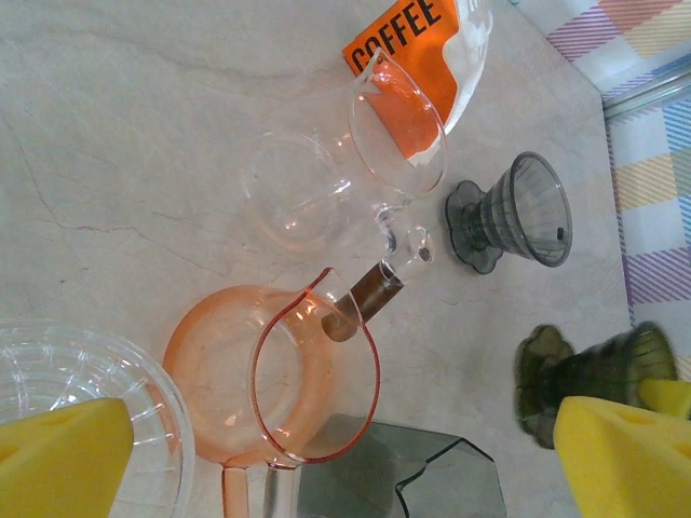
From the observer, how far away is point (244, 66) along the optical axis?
1.004 ft

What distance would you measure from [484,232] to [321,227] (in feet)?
0.55

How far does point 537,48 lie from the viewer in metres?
0.65

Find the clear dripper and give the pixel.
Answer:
(64, 377)

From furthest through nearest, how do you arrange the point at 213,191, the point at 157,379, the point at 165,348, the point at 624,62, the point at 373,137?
the point at 624,62
the point at 373,137
the point at 213,191
the point at 165,348
the point at 157,379

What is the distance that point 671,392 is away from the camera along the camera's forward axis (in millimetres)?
280

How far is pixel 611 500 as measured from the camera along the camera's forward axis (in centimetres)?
7.6

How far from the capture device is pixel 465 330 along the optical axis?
0.41 meters

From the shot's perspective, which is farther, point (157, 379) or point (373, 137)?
point (373, 137)

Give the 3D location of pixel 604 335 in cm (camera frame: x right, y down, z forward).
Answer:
(38.0, 10.7, 60.3)

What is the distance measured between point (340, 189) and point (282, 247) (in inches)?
3.02

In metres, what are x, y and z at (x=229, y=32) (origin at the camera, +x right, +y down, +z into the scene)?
(-0.079, -0.164, 0.303)

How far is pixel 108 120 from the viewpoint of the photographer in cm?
24.1

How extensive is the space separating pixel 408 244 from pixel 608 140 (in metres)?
0.79

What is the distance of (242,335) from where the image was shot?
0.27 metres

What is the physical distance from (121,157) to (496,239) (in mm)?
306

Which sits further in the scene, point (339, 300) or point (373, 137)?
point (373, 137)

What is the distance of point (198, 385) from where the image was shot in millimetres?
245
